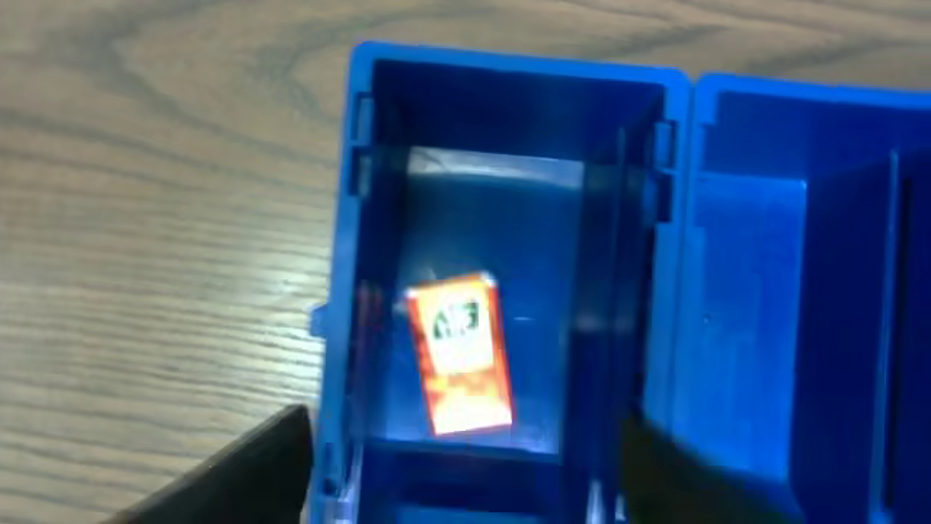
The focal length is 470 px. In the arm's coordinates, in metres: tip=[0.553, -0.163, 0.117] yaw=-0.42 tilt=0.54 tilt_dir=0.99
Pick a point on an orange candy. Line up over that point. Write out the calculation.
Orange candy: pixel (463, 374)
Spot straight below the gripper: (449, 372)
Gap right in the picture ≈ 0.005 m
Gap up in the picture ≈ -0.001 m
Picture right, in the arm's axes = (cos(yaw), sin(yaw)) = (cos(-0.42), sin(-0.42)) = (0.913, -0.408)
Picture up, in the arm's axes = (-sin(yaw), cos(yaw)) = (0.408, 0.913)
Move = gap right * picture right + gap up * picture up = 0.005 * (0.913, -0.408) + (-0.001) * (0.408, 0.913) = (0.004, -0.003) m
New position = tip + move = (0.553, -0.163) + (0.004, -0.003) = (0.557, -0.166) m
Distance to move = sqrt(0.004^2 + (-0.003)^2) = 0.005 m
Lined up before the move (within 0.02 m)? 0.005 < 0.02, so yes
